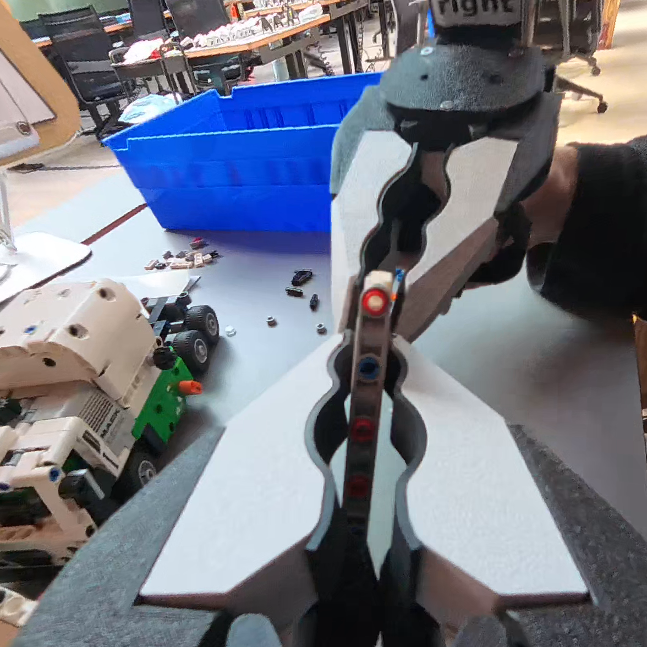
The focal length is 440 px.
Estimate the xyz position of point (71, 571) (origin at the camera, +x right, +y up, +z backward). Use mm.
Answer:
(-38, -38, -67)

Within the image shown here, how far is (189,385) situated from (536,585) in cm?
25.8

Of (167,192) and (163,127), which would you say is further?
(163,127)

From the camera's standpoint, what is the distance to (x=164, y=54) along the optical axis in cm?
296.2

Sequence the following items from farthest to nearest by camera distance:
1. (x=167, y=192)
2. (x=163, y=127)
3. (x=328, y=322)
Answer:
(x=163, y=127), (x=167, y=192), (x=328, y=322)

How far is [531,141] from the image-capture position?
18.0 centimetres

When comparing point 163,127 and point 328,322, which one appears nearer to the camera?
point 328,322

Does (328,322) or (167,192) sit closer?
(328,322)

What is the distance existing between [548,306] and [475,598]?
0.299 metres

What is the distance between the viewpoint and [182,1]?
384.5cm

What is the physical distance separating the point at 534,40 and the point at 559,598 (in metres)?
3.745

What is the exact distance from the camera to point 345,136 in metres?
0.209

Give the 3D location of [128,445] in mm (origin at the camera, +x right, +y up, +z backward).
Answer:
(-98, -65, -233)

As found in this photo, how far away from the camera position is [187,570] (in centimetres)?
6.5

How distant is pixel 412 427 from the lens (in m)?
0.096

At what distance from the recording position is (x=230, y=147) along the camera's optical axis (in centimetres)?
46.2

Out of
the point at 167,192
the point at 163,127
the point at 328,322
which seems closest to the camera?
the point at 328,322

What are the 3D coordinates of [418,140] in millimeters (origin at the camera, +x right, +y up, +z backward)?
(45, 80, -210)

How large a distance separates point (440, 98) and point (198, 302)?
287mm

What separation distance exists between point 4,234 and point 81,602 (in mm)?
634

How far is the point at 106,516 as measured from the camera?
0.686 ft

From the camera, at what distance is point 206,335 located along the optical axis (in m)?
0.350

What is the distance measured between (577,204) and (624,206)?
26 millimetres
